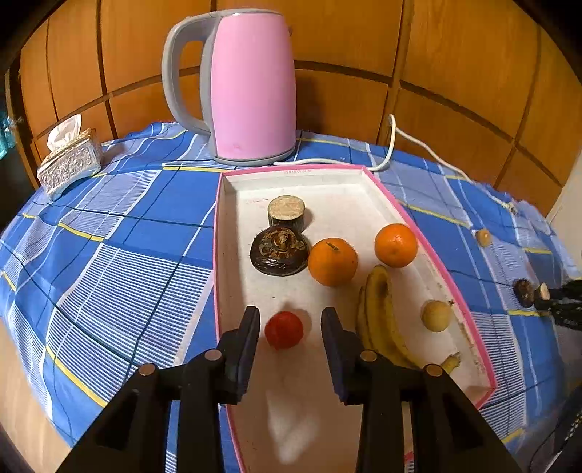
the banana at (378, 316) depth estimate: 0.139 m
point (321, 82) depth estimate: 0.353 m
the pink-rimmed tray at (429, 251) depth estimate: 0.182 m
